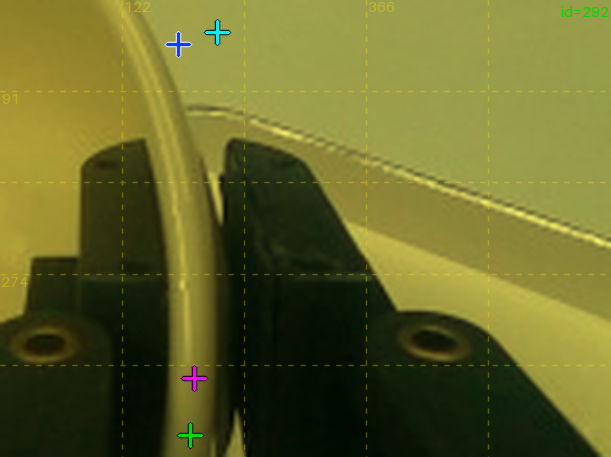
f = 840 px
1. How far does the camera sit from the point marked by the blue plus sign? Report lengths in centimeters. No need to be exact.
Roughly 25 centimeters.
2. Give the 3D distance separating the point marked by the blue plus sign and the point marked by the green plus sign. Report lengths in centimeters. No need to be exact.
Roughly 19 centimeters.
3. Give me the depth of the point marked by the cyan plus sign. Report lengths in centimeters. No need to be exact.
Roughly 25 centimeters.
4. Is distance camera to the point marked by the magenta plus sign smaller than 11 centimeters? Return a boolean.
True
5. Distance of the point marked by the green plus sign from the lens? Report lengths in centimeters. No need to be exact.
Roughly 8 centimeters.
